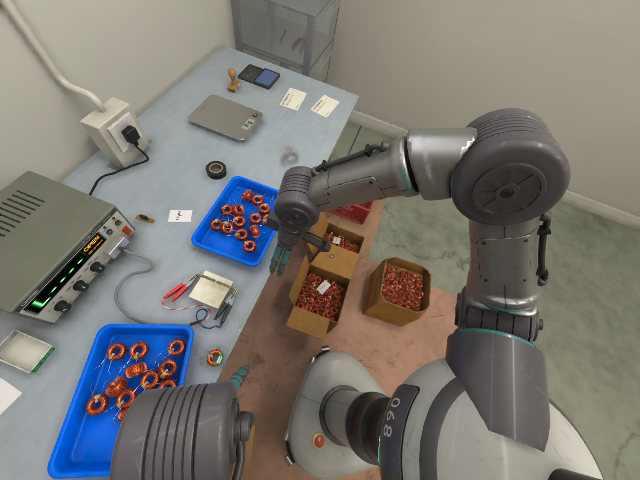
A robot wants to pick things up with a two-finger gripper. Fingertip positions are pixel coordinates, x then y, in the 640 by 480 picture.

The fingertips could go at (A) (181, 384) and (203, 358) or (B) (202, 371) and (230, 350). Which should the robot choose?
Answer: B

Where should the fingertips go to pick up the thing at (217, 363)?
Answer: [[208, 371], [223, 345]]

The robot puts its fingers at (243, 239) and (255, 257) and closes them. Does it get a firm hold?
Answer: No

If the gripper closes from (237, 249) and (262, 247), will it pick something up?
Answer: Yes

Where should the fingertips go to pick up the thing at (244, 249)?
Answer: [[238, 250], [260, 246]]

